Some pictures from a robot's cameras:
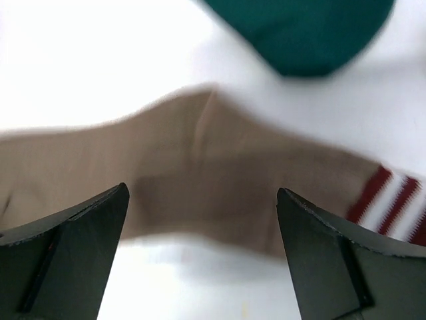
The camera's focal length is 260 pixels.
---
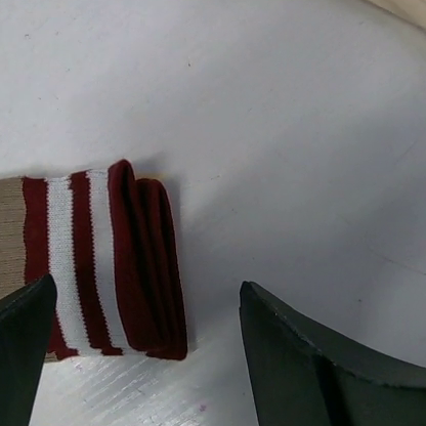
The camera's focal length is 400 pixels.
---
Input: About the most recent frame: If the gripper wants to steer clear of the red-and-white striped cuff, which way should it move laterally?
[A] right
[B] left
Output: A
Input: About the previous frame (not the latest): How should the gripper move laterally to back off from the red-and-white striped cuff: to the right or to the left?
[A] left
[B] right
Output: A
